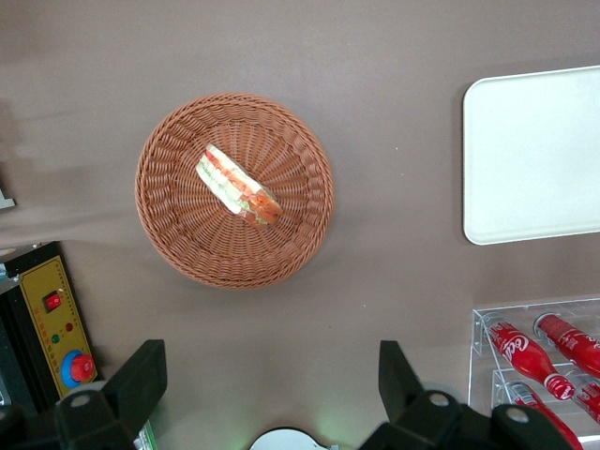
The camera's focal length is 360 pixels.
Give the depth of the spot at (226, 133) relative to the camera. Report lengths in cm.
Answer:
55.7
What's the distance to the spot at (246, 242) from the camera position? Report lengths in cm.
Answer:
59.8
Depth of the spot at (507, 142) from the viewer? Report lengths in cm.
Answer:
57.8
